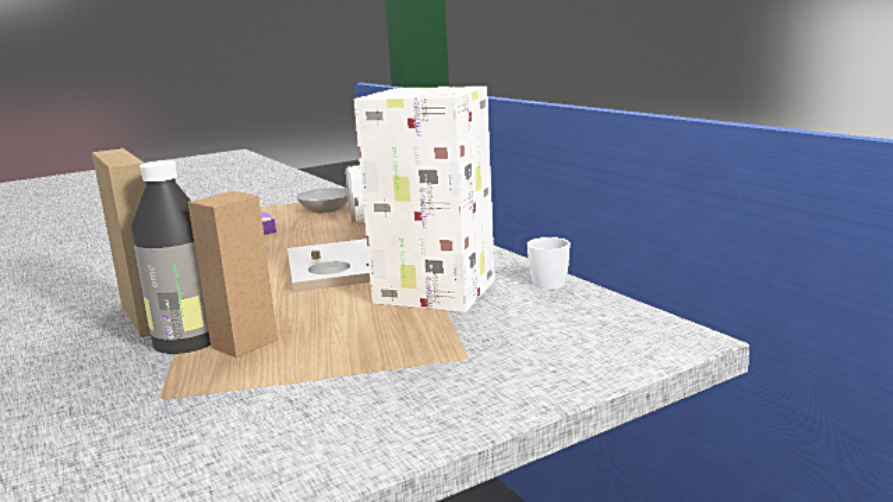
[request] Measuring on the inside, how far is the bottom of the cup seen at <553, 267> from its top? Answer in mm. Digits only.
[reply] 43
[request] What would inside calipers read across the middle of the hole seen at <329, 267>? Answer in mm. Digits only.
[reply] 50
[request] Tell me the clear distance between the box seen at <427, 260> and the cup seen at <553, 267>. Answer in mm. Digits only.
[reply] 39
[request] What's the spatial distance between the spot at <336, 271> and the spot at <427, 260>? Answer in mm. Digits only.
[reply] 178
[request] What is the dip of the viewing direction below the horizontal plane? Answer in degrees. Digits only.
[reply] 17
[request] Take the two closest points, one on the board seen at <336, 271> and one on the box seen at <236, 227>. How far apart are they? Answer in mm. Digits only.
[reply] 110
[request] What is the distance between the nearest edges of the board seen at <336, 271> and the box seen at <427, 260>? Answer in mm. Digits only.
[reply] 7
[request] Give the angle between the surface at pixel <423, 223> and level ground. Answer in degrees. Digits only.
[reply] 90
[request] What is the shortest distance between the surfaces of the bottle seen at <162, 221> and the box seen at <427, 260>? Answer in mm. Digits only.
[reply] 157
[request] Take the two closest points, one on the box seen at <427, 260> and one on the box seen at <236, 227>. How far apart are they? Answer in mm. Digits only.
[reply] 118
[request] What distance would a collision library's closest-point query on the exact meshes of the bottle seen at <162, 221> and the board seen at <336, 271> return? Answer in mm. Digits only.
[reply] 113
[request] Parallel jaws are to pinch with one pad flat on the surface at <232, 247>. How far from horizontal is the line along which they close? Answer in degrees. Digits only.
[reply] 0
